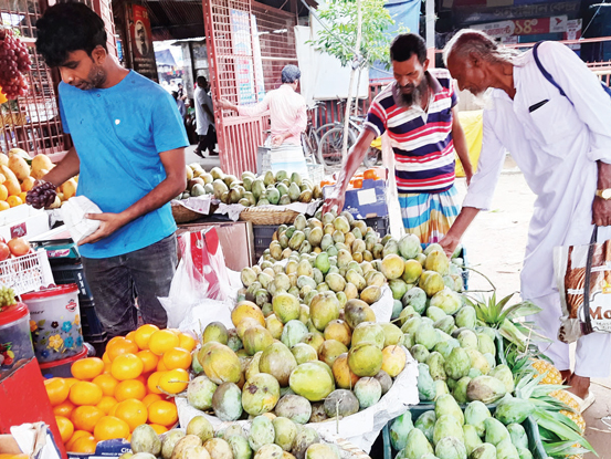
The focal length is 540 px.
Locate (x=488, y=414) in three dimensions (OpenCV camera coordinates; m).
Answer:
(0.50, 0.51, 1.48)

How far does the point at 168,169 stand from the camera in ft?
8.16

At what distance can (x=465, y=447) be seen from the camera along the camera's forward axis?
1377mm

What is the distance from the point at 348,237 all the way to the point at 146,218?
101cm

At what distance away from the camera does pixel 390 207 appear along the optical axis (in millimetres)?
7996

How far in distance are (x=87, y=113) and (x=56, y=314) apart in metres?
1.21

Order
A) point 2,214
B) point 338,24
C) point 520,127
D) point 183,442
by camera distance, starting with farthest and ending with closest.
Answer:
point 338,24, point 2,214, point 520,127, point 183,442

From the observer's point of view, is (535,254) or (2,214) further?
(2,214)

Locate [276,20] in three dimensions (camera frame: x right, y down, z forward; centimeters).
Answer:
(-61, -446, 1151)

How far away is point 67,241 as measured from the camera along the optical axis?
348cm

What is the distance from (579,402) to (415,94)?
2.07 m

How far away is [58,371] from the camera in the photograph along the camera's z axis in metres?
2.97

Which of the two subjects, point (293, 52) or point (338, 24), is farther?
point (293, 52)

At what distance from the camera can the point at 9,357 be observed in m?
2.70

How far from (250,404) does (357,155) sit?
2675mm

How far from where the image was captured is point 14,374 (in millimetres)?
1360

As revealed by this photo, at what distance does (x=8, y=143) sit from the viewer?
16.2 ft

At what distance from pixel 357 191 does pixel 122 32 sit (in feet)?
26.1

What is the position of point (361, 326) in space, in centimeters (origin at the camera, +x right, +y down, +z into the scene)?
(17, 29, 160)

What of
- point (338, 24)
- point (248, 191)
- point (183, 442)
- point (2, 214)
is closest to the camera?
point (183, 442)

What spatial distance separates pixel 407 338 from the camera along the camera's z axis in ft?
5.74

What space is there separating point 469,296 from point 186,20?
1154cm

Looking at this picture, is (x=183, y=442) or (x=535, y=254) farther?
(x=535, y=254)
